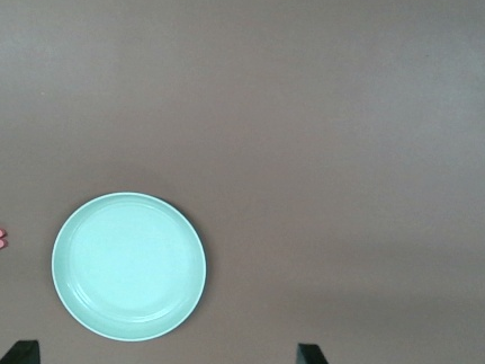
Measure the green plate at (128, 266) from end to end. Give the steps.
Physical size: about 20.0 cm
Opposite edges: (52, 267), (206, 267)
Apparent size = 206 - 52 = 154 px
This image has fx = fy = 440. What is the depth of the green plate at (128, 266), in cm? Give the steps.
Depth = focal length * physical size / apparent size = 440 * 20.0 / 154 = 57.1 cm
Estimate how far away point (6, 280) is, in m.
0.595
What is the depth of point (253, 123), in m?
0.548
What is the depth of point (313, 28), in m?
0.527
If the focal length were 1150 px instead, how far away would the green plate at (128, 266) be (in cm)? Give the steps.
Depth = focal length * physical size / apparent size = 1150 * 20.0 / 154 = 149.4 cm
